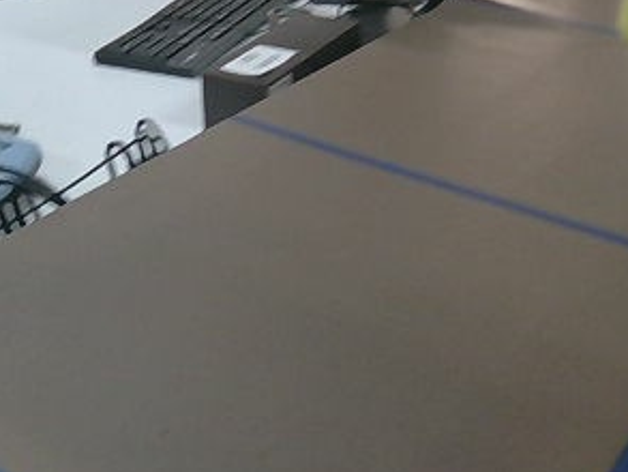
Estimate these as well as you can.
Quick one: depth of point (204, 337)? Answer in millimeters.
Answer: about 573 millimeters
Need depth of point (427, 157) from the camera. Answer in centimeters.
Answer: about 77.8 centimeters
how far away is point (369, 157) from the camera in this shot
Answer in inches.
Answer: about 30.5 inches
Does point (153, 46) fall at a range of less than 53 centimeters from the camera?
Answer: nope
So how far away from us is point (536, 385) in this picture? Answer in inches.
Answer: about 21.6 inches
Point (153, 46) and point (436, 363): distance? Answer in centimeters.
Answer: about 78.2 centimeters
